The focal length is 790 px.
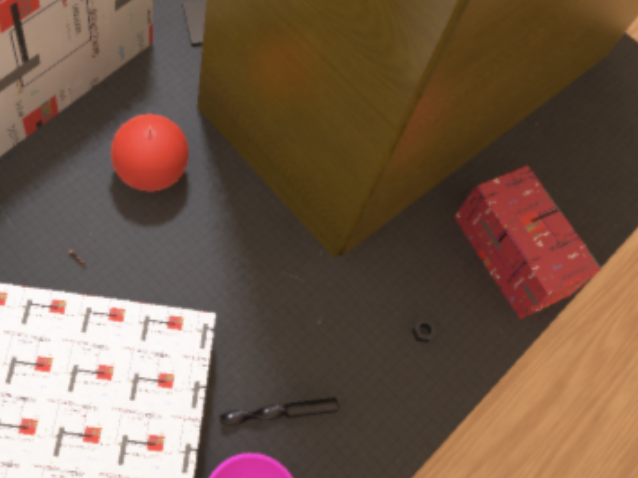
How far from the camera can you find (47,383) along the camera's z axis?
65.5 centimetres

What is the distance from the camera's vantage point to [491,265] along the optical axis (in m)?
0.830

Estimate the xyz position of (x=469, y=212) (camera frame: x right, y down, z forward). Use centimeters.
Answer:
(15.4, -2.8, 82.9)

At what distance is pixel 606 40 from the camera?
3.020ft

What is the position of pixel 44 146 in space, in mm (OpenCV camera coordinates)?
(-288, -96, 806)

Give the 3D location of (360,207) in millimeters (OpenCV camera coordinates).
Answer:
(37, -29, 720)

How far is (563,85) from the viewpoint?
95.1 centimetres

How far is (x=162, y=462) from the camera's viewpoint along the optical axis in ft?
2.122

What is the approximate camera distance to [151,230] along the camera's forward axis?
2.584ft

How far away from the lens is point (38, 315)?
2.224 feet

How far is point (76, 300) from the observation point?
0.690 metres

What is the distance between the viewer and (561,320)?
1727 millimetres
